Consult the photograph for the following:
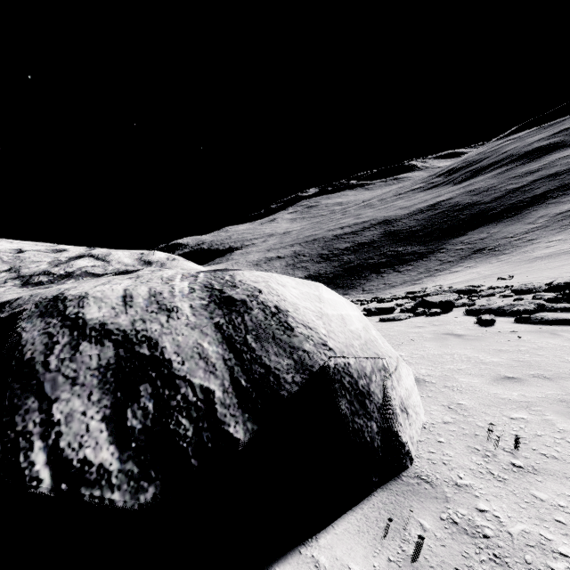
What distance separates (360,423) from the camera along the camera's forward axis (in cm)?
268

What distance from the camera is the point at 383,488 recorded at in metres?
2.51

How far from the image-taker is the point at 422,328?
26.5 feet

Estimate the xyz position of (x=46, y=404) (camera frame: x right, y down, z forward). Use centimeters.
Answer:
(-160, 80, 191)

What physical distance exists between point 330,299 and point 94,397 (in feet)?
8.59

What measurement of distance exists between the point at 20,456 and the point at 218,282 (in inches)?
81.1

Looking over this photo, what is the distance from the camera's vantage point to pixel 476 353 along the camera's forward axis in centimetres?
541

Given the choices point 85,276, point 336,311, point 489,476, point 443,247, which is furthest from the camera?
point 443,247

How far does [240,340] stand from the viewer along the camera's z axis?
2645mm

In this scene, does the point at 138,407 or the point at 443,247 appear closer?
the point at 138,407

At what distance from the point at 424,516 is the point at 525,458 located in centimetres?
124

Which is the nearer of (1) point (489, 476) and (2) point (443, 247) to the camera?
(1) point (489, 476)

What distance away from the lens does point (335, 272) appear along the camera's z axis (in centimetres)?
7944

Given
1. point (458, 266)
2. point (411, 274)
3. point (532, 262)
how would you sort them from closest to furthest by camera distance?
point (532, 262) → point (458, 266) → point (411, 274)

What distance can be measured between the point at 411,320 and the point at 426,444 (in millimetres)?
7038

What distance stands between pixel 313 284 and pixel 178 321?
1.84 m

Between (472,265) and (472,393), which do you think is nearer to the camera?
(472,393)

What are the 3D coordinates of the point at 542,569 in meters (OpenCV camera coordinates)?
(1.58, 1.74, 1.74)

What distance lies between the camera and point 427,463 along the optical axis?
2.73m

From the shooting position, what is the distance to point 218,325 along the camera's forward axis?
8.68ft

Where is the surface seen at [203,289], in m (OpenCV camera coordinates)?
(-0.87, 0.05, 3.06)

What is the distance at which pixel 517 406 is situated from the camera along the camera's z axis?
3.45m

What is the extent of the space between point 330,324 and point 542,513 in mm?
2162
